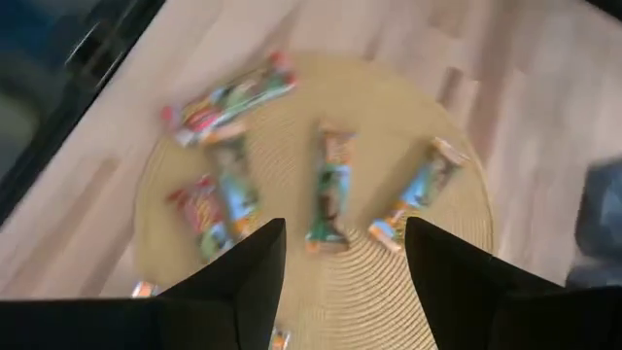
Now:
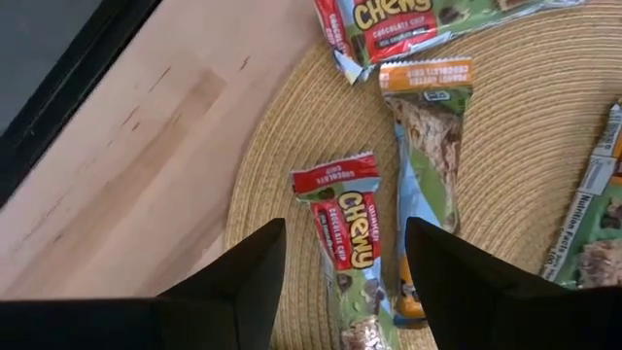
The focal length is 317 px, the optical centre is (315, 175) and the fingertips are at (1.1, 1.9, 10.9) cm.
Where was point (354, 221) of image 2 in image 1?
[200, 207]
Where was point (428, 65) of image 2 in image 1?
[224, 128]
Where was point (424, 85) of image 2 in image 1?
[224, 137]
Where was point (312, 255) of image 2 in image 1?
[181, 236]
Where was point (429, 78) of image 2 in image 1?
[225, 133]
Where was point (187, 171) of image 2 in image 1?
[103, 212]
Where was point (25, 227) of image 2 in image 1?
out of view
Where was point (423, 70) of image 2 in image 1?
[222, 130]
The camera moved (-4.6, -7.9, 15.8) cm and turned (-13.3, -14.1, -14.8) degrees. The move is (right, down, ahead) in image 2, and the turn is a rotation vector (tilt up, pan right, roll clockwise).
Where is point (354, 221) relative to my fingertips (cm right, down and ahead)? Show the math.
Same point in image 1: (200, 207)
Lens distortion: small
With the camera's turn undone = (200, 207) rotated by (13.3, 14.1, 14.8) degrees = (286, 114)
Shift in y = 114 - 221 = -107 px
Pixels from centre = 114 - 175 = -61 px
Depth = (focal length · move down - pixels from centre · move ahead) / shift = (317 · (-7.9) - (-61) · 15.8) / (-107) = (-2504.3 - (-963.8)) / (-107) = -1540.5 / (-107) = 14.4 cm
Right of the camera = (x - centre x) · depth / focal length = (354 - 315) · 14.4 / 317 = 1.8 cm
Down from the camera = (y - centre y) · depth / focal length = (221 - 175) · 14.4 / 317 = 2.1 cm
From the fingertips = (right, down, depth) - fingertips = (1.8, 2.1, 14.4) - (1.1, 1.9, 10.9) = (0.7, 0.2, 3.5) cm
If I closed now, would that point be between the fingertips? no
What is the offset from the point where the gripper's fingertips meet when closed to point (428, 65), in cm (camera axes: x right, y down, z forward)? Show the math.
Same point in image 1: (224, 128)
Lens distortion: small
With the camera's turn undone = (224, 128) rotated by (13.3, 14.1, 14.8) degrees = (326, 39)
Shift in x = 326 - 428 = -102 px
Pixels from centre = 326 - 315 = 11 px
Depth = (focal length · move right - pixels from centre · move ahead) / shift = (317 · (-4.6) - 11 · 15.8) / (-102) = (-1458.2 - 173.8) / (-102) = -1632 / (-102) = 16.0 cm
Right of the camera = (x - centre x) · depth / focal length = (428 - 315) · 16.0 / 317 = 5.7 cm
Down from the camera = (y - centre y) · depth / focal length = (65 - 175) · 16.0 / 317 = -5.6 cm
From the fingertips = (right, down, depth) - fingertips = (5.7, -5.6, 16.0) - (1.1, 1.9, 10.9) = (4.6, -7.5, 5.1) cm
If I closed now, would that point be between the fingertips? no
